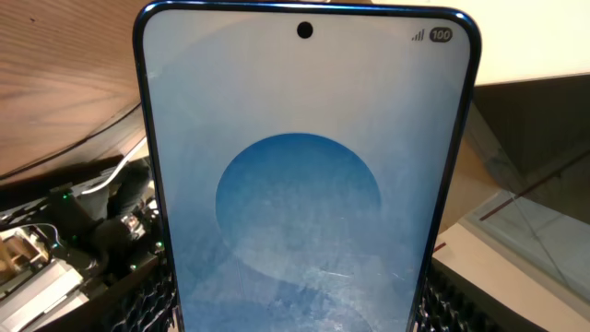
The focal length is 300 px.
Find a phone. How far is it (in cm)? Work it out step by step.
Pixel: (306, 96)
Edges: (153, 165), (452, 170)
Span in the image = sqrt((452 - 153)^2 + (170 - 165)^2) = 299 px
Physical span ≈ 7.7 cm
Distance = focal length * physical span / span in the image = 300 * 7.7 / 299 = 7.7 cm
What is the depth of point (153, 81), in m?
0.070
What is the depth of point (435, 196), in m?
0.078
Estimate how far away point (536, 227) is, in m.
2.488
